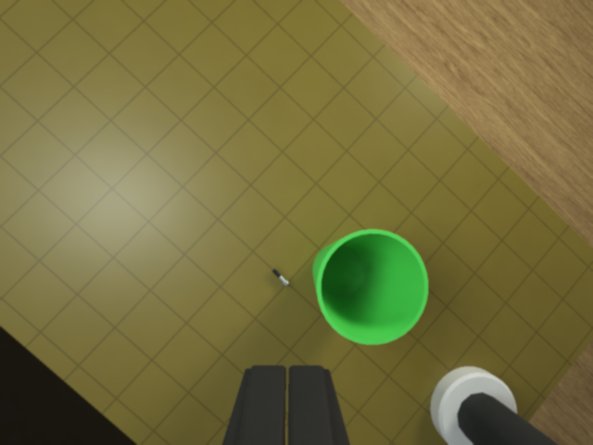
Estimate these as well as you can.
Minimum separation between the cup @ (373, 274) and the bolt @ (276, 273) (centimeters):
2.7
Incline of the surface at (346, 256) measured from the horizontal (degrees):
0
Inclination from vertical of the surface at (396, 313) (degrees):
7
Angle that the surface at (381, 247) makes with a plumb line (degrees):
7
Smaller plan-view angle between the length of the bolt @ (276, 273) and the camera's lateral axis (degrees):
48
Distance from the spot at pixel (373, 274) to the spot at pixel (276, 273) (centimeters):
10.2
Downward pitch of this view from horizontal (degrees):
84
